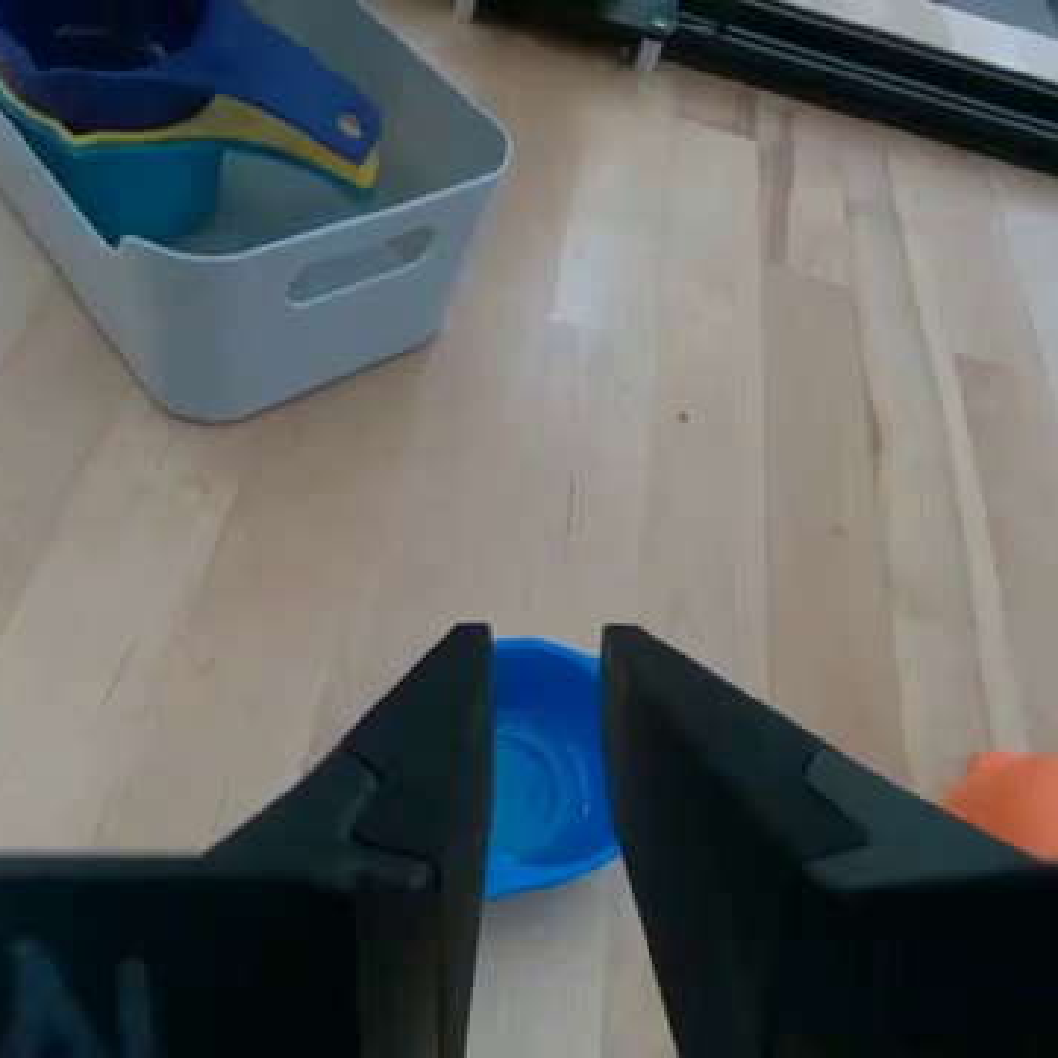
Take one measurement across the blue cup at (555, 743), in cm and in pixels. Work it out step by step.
Real size ≈ 6.4 cm
Endpoints: (551, 884), (559, 644)
Size in the image = √((559 − 551)² + (884 − 644)²) = 240 px
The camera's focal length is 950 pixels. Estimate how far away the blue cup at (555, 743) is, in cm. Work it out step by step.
Distance = focal length × real size / size in the image = 950 × 6.4 / 240 = 25.3 cm
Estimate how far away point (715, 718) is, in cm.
8.4
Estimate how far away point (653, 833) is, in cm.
8.7
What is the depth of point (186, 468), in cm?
32.0
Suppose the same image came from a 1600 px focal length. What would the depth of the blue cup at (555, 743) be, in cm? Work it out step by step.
Distance = focal length × real size / size in the image = 1600 × 6.4 / 240 = 42.7 cm
